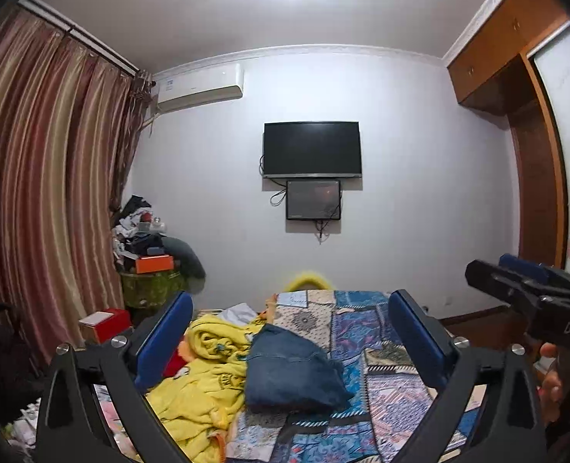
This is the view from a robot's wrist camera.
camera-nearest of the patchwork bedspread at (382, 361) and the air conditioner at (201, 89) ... the patchwork bedspread
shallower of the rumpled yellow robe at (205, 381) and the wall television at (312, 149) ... the rumpled yellow robe
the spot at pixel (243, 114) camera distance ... 1.8 meters
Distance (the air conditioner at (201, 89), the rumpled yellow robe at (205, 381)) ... 2.0 meters
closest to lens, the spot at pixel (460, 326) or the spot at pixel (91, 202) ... the spot at pixel (91, 202)
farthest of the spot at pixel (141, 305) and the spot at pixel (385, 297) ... the spot at pixel (141, 305)
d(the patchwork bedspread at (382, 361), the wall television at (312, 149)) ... 1.5 meters
